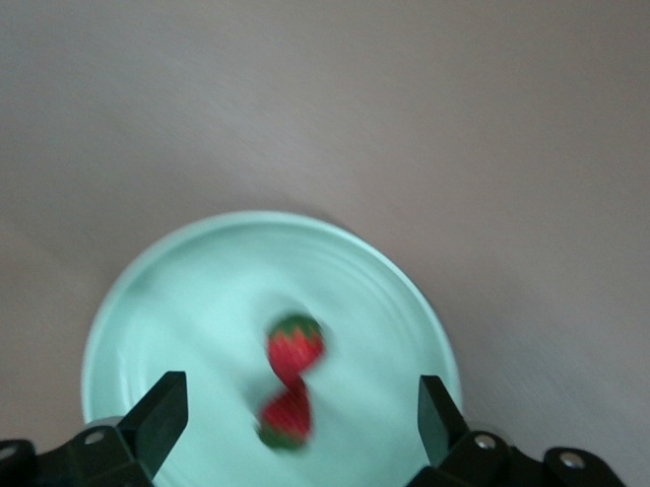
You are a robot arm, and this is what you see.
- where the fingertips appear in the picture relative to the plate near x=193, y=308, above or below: below
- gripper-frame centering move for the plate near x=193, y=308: 0.067 m to the left / 0.022 m up
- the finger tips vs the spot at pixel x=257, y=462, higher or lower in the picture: higher
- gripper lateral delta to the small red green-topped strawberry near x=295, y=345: 0.008 m to the left
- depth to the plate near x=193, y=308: 0.226 m
